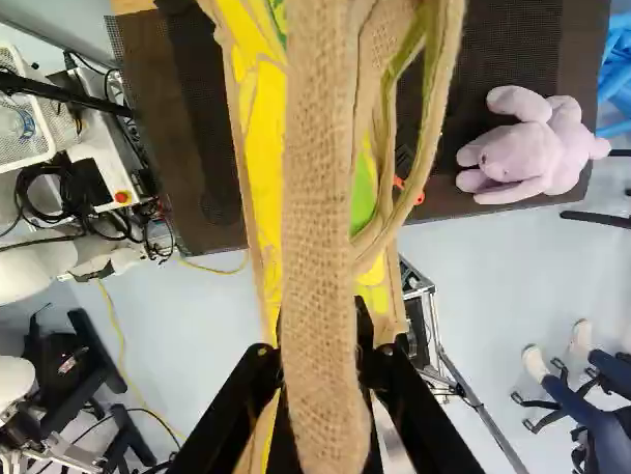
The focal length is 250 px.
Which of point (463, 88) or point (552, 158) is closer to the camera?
point (552, 158)

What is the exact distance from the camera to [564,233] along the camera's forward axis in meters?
1.38

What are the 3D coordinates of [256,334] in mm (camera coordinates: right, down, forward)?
(-356, 585, 1471)

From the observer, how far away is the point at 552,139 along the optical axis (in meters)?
0.43

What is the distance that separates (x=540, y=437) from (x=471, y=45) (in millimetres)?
2949

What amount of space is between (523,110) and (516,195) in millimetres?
161

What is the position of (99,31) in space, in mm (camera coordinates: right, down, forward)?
(-784, -747, 897)

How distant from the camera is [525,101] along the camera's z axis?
0.46 m

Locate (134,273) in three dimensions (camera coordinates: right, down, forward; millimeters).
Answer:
(-981, 196, 1341)

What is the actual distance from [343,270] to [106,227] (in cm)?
93.5

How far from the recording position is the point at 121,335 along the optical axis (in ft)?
4.75

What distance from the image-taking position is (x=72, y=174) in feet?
2.25

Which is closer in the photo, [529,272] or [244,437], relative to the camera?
[244,437]

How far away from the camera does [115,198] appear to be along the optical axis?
0.69 m

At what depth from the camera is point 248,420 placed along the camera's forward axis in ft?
0.34

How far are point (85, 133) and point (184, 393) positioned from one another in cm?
161.1

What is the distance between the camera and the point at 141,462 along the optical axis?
168.2cm

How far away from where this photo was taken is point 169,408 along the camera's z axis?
5.279 ft

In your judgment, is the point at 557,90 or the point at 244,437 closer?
the point at 244,437

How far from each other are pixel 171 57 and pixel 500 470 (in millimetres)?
3435

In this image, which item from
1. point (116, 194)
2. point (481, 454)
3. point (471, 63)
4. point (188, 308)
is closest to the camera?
point (471, 63)

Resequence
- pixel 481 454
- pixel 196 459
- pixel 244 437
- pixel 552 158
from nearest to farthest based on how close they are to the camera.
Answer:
pixel 196 459, pixel 244 437, pixel 552 158, pixel 481 454

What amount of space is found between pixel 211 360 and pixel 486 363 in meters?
1.83
